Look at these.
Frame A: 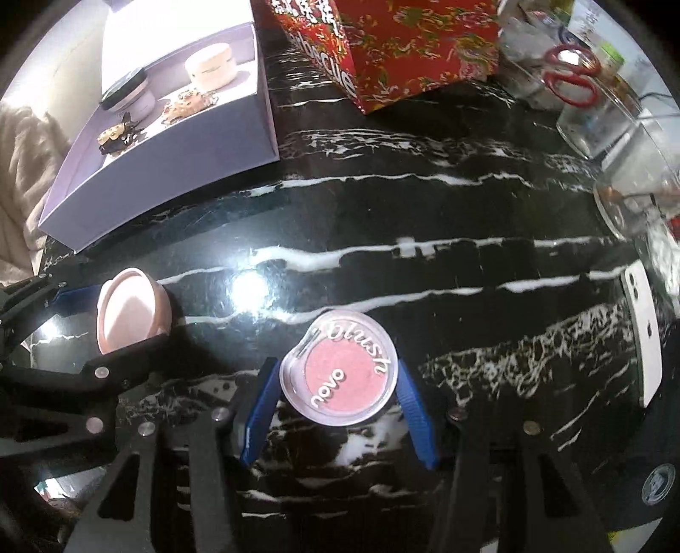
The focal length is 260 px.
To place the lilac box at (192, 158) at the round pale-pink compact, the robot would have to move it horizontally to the right in the image.
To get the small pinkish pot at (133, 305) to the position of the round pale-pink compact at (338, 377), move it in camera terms 12.1 cm to the right, 3.1 cm down and 0.4 cm back.
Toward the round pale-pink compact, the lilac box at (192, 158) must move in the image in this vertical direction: down.
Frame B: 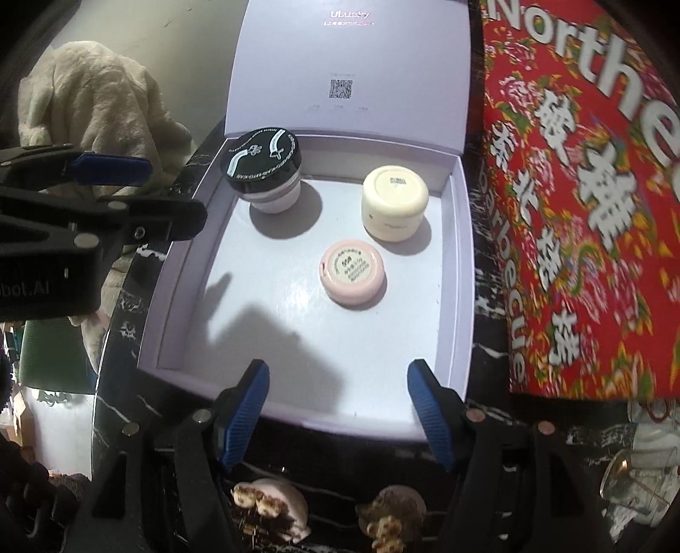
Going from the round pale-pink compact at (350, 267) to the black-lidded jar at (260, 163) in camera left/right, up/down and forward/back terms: 6.9 cm to the left, 8.0 cm up and 1.8 cm back.
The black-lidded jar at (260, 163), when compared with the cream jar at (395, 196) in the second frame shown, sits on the left.
